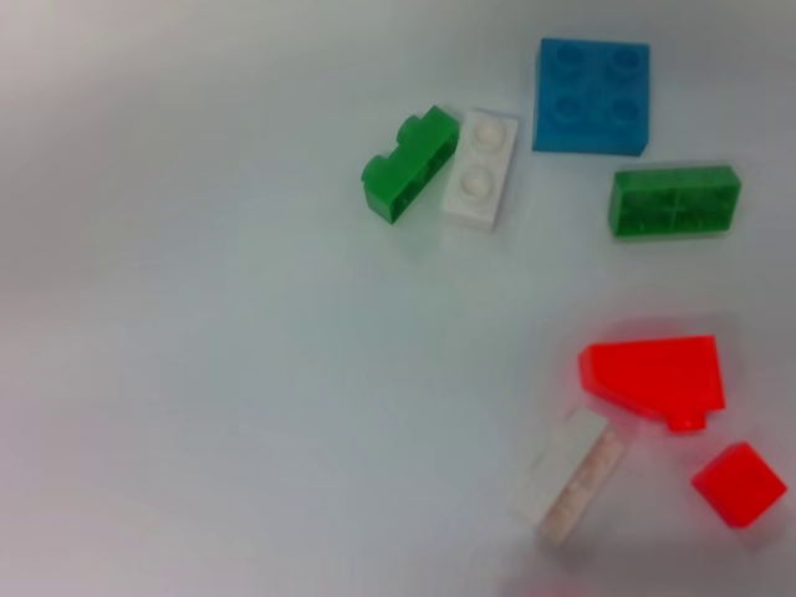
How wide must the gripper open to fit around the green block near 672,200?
0.8 inches
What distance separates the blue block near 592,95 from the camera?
8.6 inches
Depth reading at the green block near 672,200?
8.1 inches
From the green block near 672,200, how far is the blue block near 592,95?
1.5 inches
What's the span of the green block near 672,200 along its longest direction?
1.3 inches
